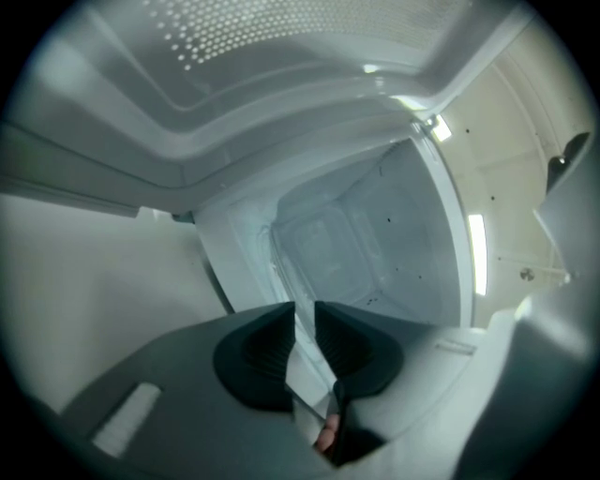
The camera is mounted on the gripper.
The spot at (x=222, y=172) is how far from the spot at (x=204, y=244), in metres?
0.060
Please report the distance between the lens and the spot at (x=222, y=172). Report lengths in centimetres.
7.4
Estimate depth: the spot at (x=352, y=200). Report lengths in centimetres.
28.8
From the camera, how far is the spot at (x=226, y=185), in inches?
3.4
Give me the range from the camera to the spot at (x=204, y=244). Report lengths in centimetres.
10.0
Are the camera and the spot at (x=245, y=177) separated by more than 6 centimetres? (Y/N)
Y
